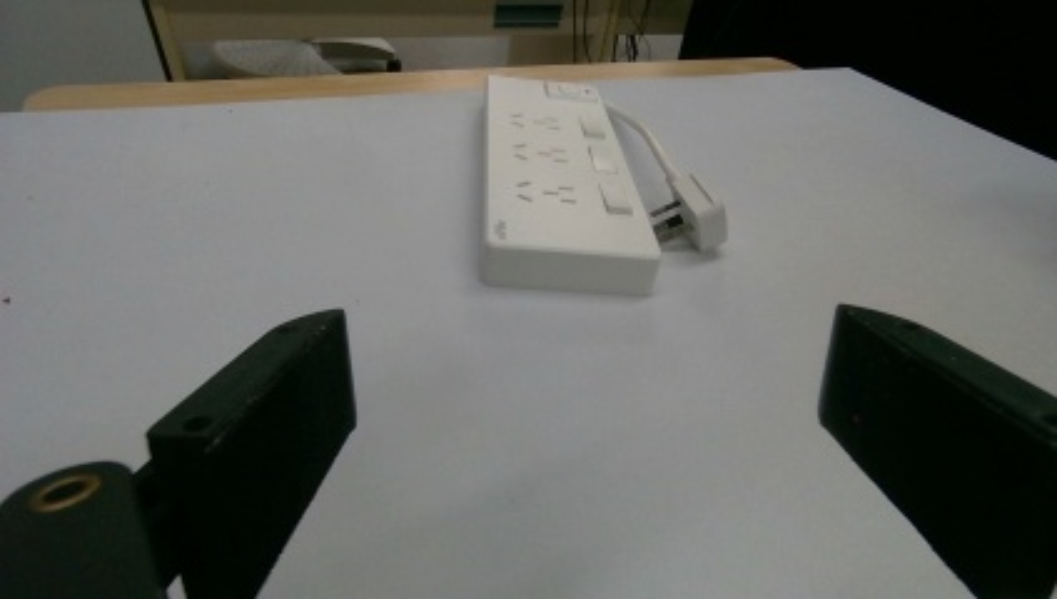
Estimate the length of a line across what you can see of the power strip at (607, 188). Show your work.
Actual size ≈ 12.1 cm
Endpoints: (485, 180), (709, 196)
Apparent size = √((709 - 485)² + (196 - 180)²) = 225 px
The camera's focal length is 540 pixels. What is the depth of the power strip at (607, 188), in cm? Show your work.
Distance = focal length · actual size / apparent size = 540 · 12.1 / 225 = 29.0 cm
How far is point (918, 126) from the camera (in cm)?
54.0
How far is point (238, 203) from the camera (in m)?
0.283
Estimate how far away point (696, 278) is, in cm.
29.0
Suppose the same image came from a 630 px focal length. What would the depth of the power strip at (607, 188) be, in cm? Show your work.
Distance = focal length · actual size / apparent size = 630 · 12.1 / 225 = 33.9 cm
